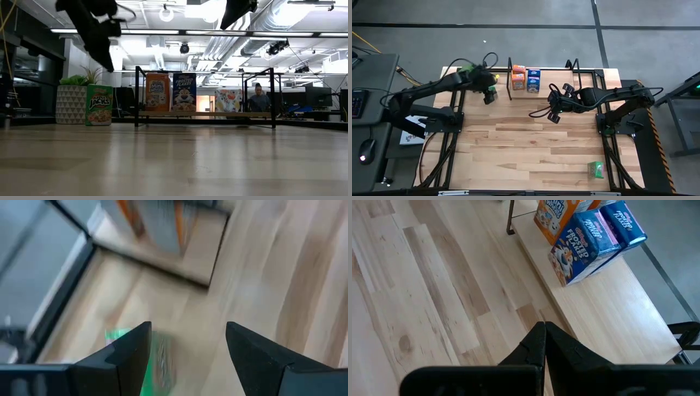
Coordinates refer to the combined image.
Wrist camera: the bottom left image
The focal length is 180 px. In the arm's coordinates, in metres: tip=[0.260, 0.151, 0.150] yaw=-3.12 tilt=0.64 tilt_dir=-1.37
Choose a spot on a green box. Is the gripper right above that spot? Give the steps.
Green box: at (157, 360)
Where the gripper would land: (197, 341)
Error right in the image ≈ -0.060 m
Error up in the image ≈ -0.027 m
Image right, in the arm's axes = (cos(yaw), sin(yaw)) = (cos(-3.12), sin(-3.12)) = (-1.000, -0.022)
Image up, in the arm's axes = (-sin(yaw), cos(yaw)) = (0.022, -1.000)
Move = error right * image right + error up * image up = -0.060 * (-1.000, -0.022) + (-0.027) * (0.022, -1.000) = (0.059, 0.028) m
New position = tip + move = (0.260, 0.151) + (0.059, 0.028) = (0.319, 0.179) m
Length of the move = sqrt(0.059^2 + 0.028^2) = 0.065 m
Lined up (within 0.02 m)? 0.065 >= 0.02, so no
